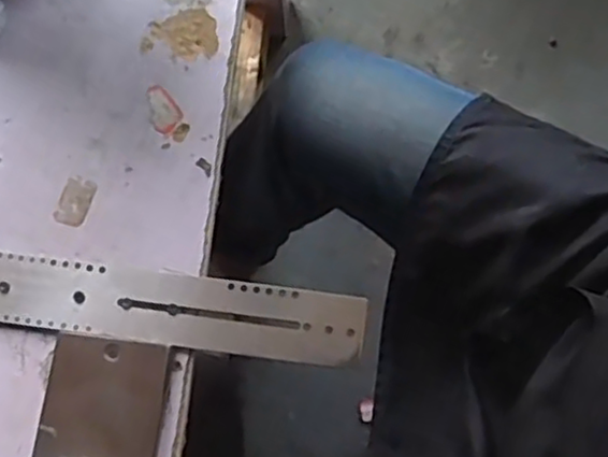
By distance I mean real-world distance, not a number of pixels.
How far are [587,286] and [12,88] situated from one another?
0.457 meters

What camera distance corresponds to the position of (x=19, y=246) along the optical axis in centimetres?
52.1

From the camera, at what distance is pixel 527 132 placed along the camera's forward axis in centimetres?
60.5

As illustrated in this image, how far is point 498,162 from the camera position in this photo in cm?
58.1

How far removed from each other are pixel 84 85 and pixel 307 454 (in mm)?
764

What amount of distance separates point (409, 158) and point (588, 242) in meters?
0.148

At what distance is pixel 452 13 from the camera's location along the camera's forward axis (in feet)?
4.369

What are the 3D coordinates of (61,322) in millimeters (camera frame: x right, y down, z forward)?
(-170, 65, 506)

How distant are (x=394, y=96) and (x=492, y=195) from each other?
0.379 feet

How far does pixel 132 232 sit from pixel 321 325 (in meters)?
0.152

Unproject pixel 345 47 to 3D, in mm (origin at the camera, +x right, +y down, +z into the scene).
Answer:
(36, -159, 640)

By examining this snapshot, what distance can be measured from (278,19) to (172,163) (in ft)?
2.526

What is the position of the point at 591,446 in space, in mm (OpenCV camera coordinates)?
(135, 103, 355)

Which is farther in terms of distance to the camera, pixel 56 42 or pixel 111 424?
pixel 56 42

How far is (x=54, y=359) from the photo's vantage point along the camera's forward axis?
489mm

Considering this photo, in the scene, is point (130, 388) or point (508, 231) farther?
point (508, 231)

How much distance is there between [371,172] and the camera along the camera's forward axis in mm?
615

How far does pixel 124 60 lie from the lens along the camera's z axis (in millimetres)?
559

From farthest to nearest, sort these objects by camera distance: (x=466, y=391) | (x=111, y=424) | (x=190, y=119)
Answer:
(x=466, y=391)
(x=190, y=119)
(x=111, y=424)

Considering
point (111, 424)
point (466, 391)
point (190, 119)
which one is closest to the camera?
point (111, 424)

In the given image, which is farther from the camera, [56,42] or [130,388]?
[56,42]

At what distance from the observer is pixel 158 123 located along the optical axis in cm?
54.5

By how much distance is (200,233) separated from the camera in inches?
20.64
